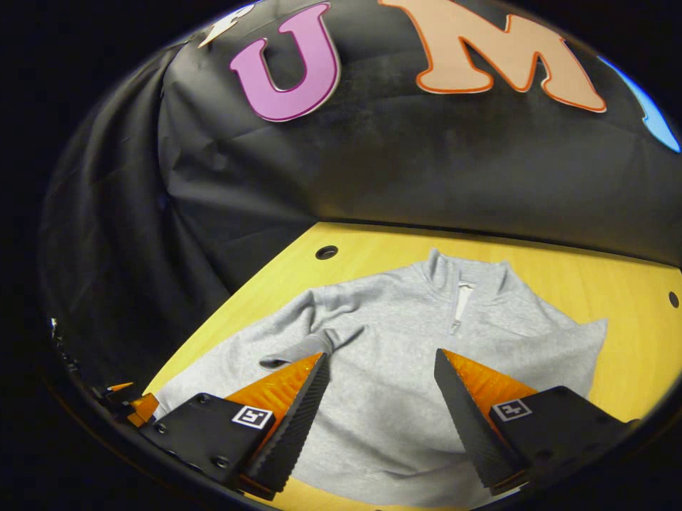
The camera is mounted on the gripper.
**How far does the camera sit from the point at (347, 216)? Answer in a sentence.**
The camera is separated from the point at (347, 216) by 0.573 m.

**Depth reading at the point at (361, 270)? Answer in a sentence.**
The distance from the camera to the point at (361, 270) is 0.460 m.

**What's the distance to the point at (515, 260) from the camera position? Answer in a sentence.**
Seen from the camera, the point at (515, 260) lies at a depth of 0.330 m.

